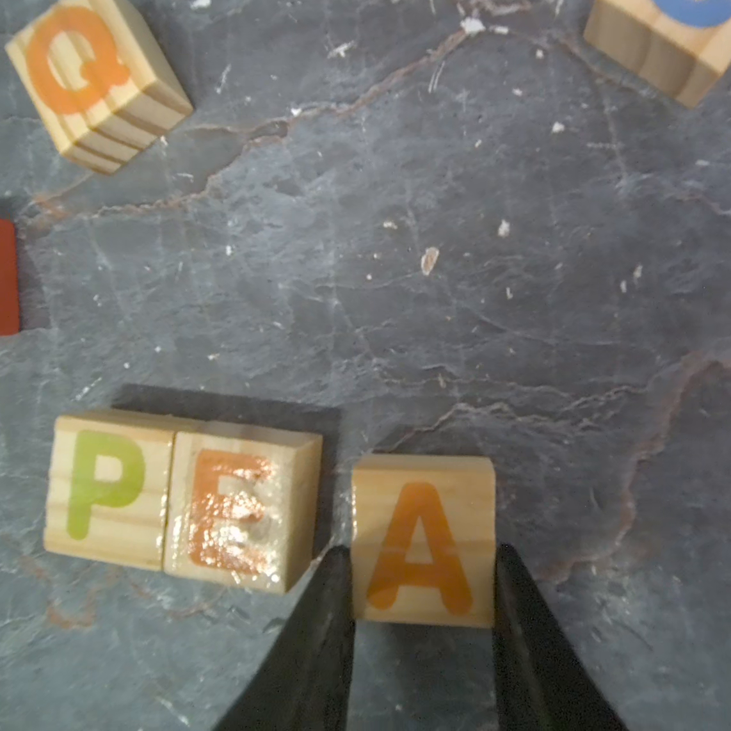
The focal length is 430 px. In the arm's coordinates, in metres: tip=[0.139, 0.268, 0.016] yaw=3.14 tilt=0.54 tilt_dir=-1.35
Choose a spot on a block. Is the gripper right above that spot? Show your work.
Block: pixel (424, 500)
Where the gripper would land: (427, 580)
Error right in the image: about 0.001 m
Error up in the image: about 0.019 m
Image right, in the arm's axes = (cos(yaw), sin(yaw)) = (cos(3.14), sin(3.14)) = (-1.000, 0.002)
Image up, in the arm's axes = (-sin(yaw), cos(yaw)) = (-0.002, -1.000)
Move = error right * image right + error up * image up = 0.001 * (-1.000, 0.002) + 0.019 * (-0.002, -1.000) = (-0.001, -0.019) m
Target = tip + move = (0.139, 0.268) + (-0.001, -0.019) = (0.138, 0.249) m
Distance to move = sqrt((-0.001)^2 + (-0.019)^2) = 0.019 m
Lined up (within 0.02 m)? 0.019 < 0.02, so yes
